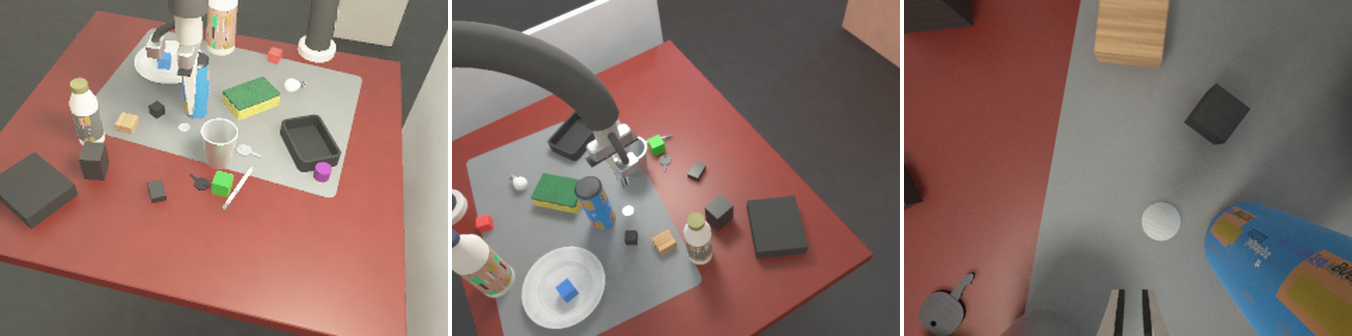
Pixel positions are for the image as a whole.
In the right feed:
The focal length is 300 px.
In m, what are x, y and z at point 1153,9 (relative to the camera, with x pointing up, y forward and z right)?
(0.086, 0.163, 0.014)

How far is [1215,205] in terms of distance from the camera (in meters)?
0.19

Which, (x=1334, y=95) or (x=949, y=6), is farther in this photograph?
(x=1334, y=95)

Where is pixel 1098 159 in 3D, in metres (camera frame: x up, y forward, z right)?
(0.005, 0.186, -0.019)

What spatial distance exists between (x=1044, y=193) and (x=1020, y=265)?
4.9cm

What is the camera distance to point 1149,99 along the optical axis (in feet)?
0.60

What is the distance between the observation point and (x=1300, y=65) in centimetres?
18.2

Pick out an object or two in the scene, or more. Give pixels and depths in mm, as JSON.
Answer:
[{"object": "key", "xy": [944, 309], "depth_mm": 188}, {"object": "cube", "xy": [1217, 115], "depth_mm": 160}, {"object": "coin", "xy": [1161, 221], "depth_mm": 185}, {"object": "block", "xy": [1132, 32], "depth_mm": 163}, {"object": "can", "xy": [1283, 271], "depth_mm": 98}]

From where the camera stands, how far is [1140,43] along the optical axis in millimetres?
163

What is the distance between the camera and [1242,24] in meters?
0.18

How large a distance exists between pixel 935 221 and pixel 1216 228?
0.17 m

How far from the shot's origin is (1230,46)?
182 millimetres

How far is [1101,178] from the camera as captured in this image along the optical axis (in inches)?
7.33

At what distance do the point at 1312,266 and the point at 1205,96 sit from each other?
9.9cm

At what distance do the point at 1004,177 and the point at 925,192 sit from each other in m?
0.05

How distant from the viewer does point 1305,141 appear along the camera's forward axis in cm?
18.3
